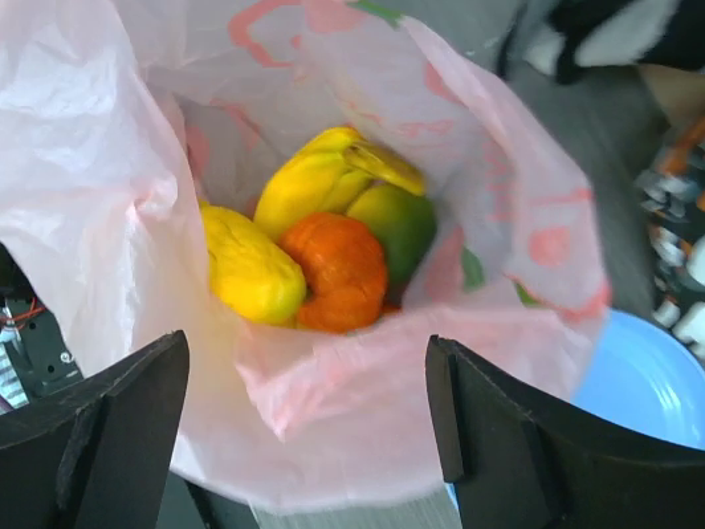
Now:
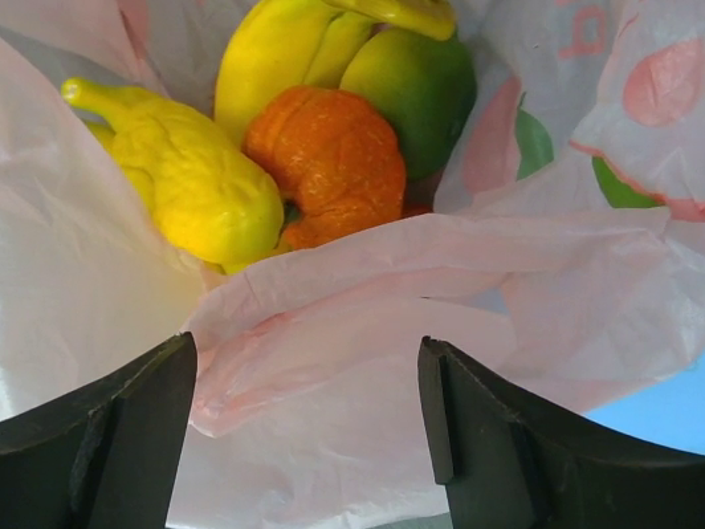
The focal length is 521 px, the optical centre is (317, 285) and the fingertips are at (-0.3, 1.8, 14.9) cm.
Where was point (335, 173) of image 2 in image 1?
[344, 268]
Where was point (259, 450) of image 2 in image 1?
[281, 448]
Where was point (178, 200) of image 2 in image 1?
[235, 272]
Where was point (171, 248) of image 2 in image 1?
[220, 305]
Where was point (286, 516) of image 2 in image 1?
[299, 491]
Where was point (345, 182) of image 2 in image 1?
[349, 275]
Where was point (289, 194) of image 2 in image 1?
[309, 279]
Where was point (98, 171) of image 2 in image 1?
[194, 240]
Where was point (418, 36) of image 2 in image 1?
[402, 191]
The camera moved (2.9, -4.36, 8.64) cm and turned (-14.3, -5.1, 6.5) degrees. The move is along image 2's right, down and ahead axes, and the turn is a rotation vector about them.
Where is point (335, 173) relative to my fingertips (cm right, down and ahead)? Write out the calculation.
In image 1: (344, 268)
Lens distortion: small
With the camera's turn undone = (344, 268) rotated by (14.3, 5.1, -6.5) degrees = (383, 127)
Disparity in x = 383 − 335 = 48 px
Pixels from centre = 383 − 317 = 66 px
Depth = (focal length × move right − pixels from centre × move ahead) / disparity = (521 × 2.9 − 66 × 8.64) / 48 = (1510.9 − 570.24) / 48 = 940.66 / 48 = 19.6 cm
Right of the camera = (x − centre x) × depth / focal length = (335 − 317) × 19.6 / 521 = 0.7 cm
Down from the camera = (y − centre y) × depth / focal length = (173 − 285) × 19.6 / 521 = -4.2 cm
Offset = (right, down, depth) − fingertips = (0.7, -4.2, 19.6) − (-0.3, 1.8, 14.9) = (1.0, -6.0, 4.7) cm
Between the fingers? no
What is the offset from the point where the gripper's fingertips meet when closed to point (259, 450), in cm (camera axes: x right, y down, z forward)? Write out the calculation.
In image 1: (281, 448)
Lens distortion: small
With the camera's turn undone = (281, 448) rotated by (14.3, 5.1, -6.5) degrees = (339, 313)
Disparity in y = 313 − 450 = -137 px
Pixels from centre = 313 − 285 = 28 px
Depth = (focal length × move down − pixels from centre × move ahead) / disparity = (521 × (-4.36) − 28 × 8.64) / (-137) = (-2271.56 − 241.92) / (-137) = -2513.48 / (-137) = 18.3 cm
Right of the camera = (x − centre x) × depth / focal length = (259 − 317) × 18.3 / 521 = -2.0 cm
Down from the camera = (y − centre y) × depth / focal length = (450 − 285) × 18.3 / 521 = 5.8 cm
Offset = (right, down, depth) − fingertips = (-2.0, 5.8, 18.3) − (-0.3, 1.8, 14.9) = (-1.7, 4.0, 3.4) cm
Between the fingers? no
